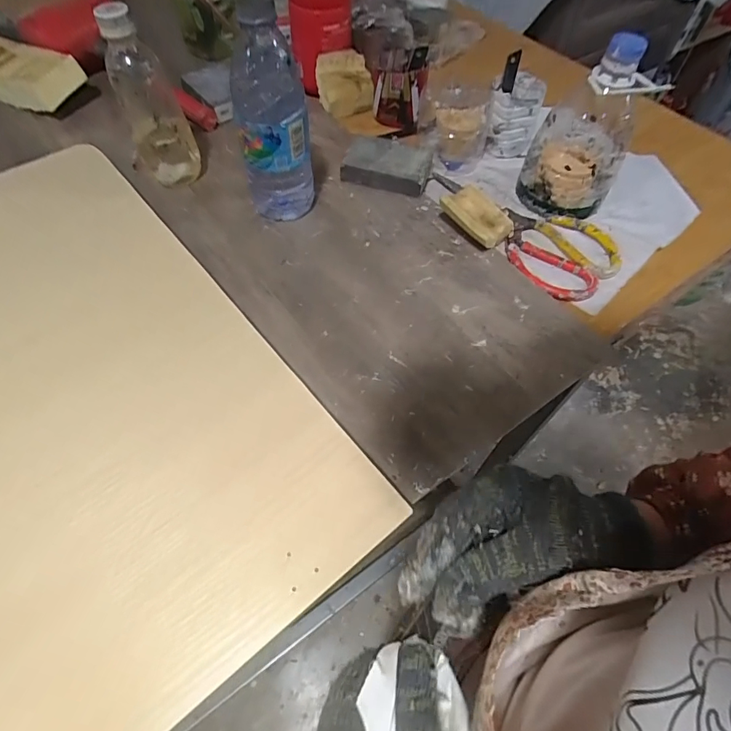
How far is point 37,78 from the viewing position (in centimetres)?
51.8

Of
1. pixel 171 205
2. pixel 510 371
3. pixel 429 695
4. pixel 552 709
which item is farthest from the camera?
pixel 171 205

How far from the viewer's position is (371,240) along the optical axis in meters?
0.478

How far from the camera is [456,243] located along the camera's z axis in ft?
1.570

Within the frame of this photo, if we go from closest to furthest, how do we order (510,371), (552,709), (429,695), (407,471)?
(429,695) → (552,709) → (407,471) → (510,371)

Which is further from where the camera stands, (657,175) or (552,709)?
(657,175)

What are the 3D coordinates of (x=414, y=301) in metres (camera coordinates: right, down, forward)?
(0.048, -0.063, 0.435)

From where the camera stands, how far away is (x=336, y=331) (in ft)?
1.355

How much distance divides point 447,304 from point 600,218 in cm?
23.8

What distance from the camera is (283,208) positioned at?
0.479 m

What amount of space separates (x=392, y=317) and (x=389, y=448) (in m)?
0.133

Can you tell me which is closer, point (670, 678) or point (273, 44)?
point (670, 678)

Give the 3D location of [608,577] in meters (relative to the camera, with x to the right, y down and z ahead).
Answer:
(0.111, 0.097, 0.202)

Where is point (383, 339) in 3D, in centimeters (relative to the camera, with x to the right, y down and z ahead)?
(1.7, -2.4, 41.0)

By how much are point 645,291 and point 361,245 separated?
0.987 ft

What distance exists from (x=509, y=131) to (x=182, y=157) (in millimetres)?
386

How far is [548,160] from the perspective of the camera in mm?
477

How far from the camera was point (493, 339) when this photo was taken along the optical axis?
410 mm

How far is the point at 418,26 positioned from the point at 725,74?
115.8 centimetres

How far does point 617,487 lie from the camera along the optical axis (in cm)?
121.6

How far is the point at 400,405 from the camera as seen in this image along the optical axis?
373 mm

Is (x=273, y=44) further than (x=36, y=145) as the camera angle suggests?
No

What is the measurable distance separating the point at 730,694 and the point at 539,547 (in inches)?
3.51
